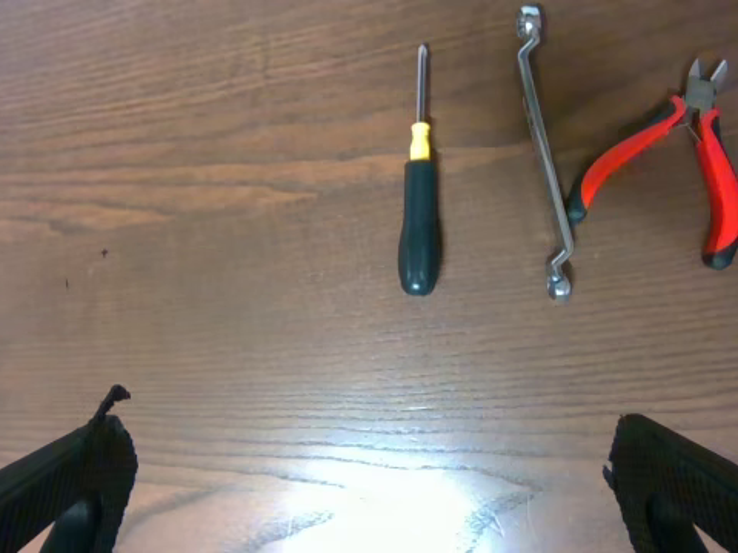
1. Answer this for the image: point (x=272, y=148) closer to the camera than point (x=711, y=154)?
no
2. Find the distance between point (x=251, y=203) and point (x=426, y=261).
Somewhere around 12.3 cm.
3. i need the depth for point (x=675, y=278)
Close to 25.8 cm.
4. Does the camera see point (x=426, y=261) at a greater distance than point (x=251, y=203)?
no
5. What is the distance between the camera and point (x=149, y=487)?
Approximately 32.6 cm.
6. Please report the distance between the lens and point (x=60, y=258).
Roughly 35.7 cm from the viewpoint.
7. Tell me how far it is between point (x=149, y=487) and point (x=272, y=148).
Roughly 23.7 cm in a straight line.
